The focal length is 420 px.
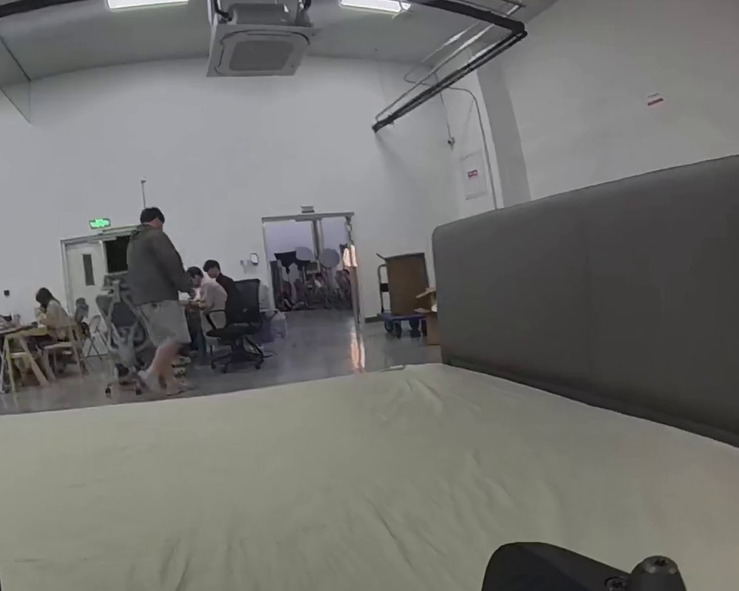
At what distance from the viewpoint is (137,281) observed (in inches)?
124.85

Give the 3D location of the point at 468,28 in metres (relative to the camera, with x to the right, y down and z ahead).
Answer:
(2.029, -4.584, 6.592)

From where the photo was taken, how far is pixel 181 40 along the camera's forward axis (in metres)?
5.937

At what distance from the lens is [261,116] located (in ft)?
23.232

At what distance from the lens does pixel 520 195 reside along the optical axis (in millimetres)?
7602

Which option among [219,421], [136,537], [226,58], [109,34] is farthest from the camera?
[109,34]

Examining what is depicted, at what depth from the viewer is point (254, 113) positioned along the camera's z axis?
276.44 inches

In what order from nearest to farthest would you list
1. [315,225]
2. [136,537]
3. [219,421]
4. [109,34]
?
[136,537], [219,421], [109,34], [315,225]

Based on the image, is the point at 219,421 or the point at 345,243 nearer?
the point at 219,421

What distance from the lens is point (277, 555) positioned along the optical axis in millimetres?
460

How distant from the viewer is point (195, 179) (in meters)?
6.585

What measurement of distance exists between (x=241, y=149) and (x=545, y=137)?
530.0 cm

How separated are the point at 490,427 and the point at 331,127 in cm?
758.8

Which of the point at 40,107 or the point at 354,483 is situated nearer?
the point at 354,483

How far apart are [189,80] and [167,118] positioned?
0.849m

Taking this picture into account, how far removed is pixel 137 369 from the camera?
135.15 inches

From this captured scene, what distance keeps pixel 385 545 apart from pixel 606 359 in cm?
71.9

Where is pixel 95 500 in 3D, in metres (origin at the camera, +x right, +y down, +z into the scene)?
(-0.449, 0.354, 0.557)

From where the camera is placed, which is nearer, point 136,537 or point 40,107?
point 136,537

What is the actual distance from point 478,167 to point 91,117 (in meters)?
7.037

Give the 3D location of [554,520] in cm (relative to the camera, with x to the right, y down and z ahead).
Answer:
(27.7, 29.3, 51.6)

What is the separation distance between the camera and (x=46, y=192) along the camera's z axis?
17.900 ft

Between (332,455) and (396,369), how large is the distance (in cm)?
81.0
